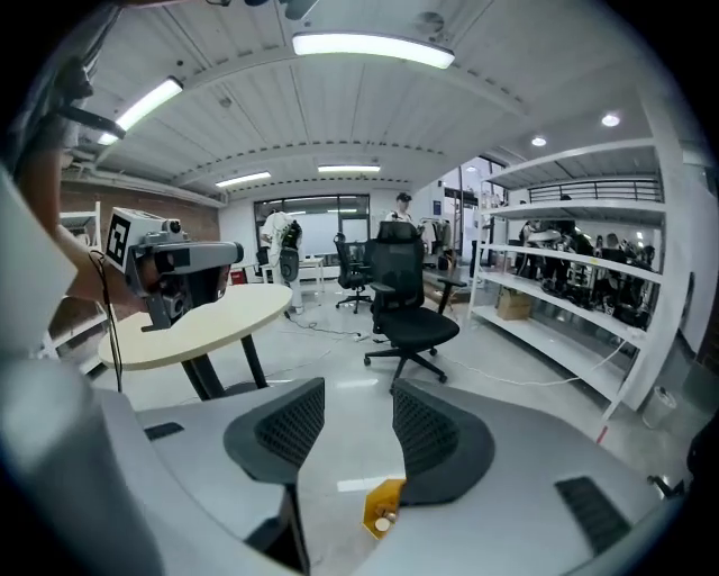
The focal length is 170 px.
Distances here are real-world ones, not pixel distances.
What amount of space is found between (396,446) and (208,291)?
1140mm

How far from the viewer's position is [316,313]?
2751 mm

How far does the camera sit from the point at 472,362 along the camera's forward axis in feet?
4.59

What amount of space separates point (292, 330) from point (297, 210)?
4.24 metres

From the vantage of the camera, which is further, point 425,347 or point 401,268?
point 401,268

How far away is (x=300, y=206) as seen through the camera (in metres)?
4.83

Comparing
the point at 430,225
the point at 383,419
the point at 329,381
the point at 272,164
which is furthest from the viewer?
the point at 430,225

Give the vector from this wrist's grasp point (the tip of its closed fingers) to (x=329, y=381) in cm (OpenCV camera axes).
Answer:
(-21.6, 66.2, 120.7)

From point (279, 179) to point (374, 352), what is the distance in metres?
5.18

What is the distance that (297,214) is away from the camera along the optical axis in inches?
192.01

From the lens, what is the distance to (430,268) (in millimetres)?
5346

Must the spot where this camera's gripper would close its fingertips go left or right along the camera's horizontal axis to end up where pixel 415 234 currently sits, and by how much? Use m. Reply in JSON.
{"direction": "right", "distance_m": 0.516}

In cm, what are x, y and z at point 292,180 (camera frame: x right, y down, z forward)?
(-188.6, -340.6, 426.1)

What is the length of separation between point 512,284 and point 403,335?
1661 mm

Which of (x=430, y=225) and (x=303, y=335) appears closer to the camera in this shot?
(x=303, y=335)

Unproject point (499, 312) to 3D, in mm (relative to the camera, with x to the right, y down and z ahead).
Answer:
(1923, 218, 1882)

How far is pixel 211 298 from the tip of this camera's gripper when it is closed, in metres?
0.22

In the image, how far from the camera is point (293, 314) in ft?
8.93

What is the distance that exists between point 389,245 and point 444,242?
481.0cm

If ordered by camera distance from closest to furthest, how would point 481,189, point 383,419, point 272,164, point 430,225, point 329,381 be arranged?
point 383,419
point 329,381
point 481,189
point 272,164
point 430,225

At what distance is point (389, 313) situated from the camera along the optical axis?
1.44 metres

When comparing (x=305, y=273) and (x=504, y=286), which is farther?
(x=305, y=273)

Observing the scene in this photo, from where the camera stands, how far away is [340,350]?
1750mm

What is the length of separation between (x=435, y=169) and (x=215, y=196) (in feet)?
20.93

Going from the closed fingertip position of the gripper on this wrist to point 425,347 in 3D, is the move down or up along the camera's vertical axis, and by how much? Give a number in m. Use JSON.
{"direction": "down", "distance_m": 0.276}

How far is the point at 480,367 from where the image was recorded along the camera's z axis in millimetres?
1327

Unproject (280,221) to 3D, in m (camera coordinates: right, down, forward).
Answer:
(-1.075, -1.055, 2.155)
